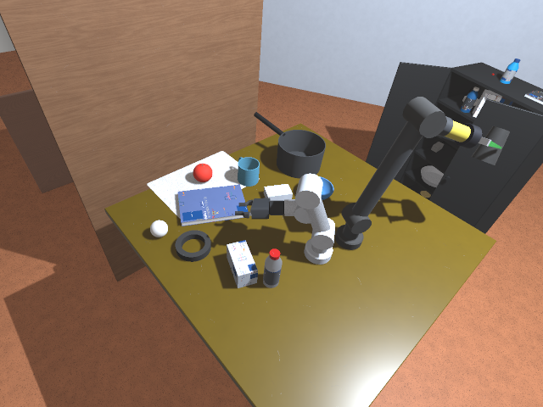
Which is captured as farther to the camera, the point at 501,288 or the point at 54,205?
the point at 54,205

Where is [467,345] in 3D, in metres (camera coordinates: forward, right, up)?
(1.857, 1.103, -0.798)

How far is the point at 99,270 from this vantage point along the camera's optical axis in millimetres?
2012

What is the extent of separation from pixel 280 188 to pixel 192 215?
1.148ft

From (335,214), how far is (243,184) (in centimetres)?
38.3

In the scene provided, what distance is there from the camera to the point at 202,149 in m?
1.83

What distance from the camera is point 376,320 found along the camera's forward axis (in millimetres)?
954

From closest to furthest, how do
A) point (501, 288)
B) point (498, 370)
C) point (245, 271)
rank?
point (245, 271)
point (498, 370)
point (501, 288)

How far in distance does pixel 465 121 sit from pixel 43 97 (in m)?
2.54

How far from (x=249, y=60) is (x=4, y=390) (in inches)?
77.04

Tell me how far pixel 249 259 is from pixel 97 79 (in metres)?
0.92

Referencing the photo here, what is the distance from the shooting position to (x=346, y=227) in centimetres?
110.3

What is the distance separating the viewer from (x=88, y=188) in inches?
58.67

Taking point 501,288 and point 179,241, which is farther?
point 501,288

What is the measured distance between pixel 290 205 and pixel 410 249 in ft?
1.57

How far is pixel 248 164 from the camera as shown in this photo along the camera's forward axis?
4.429 feet

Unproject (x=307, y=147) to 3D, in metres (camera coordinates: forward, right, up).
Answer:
(1.497, 0.163, 0.256)

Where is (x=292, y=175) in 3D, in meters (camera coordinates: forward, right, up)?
(1.387, 0.087, 0.116)

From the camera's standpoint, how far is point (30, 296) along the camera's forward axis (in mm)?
1856

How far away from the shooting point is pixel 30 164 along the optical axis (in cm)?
226.1

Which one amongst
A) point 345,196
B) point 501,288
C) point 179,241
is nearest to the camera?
point 179,241

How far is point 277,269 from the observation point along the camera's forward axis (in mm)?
938

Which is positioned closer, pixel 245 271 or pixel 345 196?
pixel 245 271
